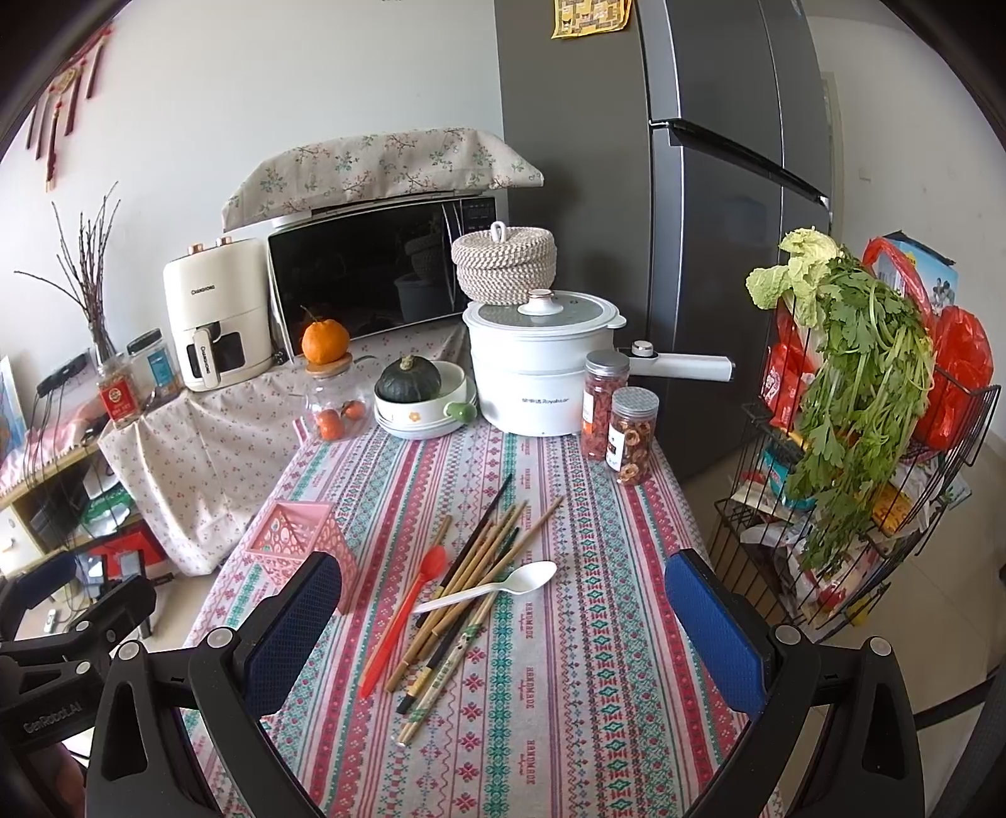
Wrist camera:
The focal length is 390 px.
- If a loop walks image rows from top to bottom, which of the dark green squash or the white spoon at pixel [529, 577] does it hit last?
= the white spoon
- Consider two claims. First: the dark green squash is farther from the lens than the white spoon at pixel [529, 577]. Second: the white spoon at pixel [529, 577] is farther from the lens than the dark green squash. Which one is correct, the first claim or the second claim?
= the first claim
- To tow the pink lattice plastic holder at pixel [295, 529] further from the centre of the photo, which side of it should the rope be tied to, left or right?
= left
